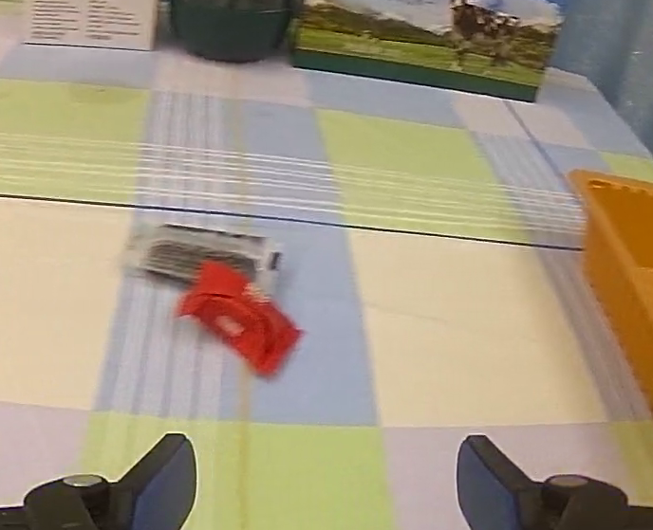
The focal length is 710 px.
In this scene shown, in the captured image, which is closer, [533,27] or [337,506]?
[337,506]

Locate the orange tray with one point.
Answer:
(633,256)

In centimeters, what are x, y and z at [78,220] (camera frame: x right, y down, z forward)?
(-16.2, -3.0, 44.4)

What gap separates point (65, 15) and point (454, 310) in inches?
18.18

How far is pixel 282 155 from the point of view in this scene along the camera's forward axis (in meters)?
0.554

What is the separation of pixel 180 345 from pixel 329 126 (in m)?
0.288

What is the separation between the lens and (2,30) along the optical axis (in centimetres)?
64.5

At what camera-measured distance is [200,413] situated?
34.8 cm

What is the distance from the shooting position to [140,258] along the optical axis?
0.408 m

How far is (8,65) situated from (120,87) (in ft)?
0.379

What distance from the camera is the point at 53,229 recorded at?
0.430 metres

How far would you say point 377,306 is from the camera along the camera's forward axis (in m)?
0.438

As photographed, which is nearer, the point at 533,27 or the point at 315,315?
the point at 315,315

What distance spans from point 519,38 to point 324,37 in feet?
0.677

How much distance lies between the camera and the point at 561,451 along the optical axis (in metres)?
0.373

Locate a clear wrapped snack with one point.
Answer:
(201,251)

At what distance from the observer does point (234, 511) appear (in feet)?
1.009

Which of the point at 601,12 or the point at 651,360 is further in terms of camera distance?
the point at 601,12

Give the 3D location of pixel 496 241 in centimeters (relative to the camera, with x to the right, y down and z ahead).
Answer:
(12.7, -1.8, 52.2)

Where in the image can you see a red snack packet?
(239, 319)
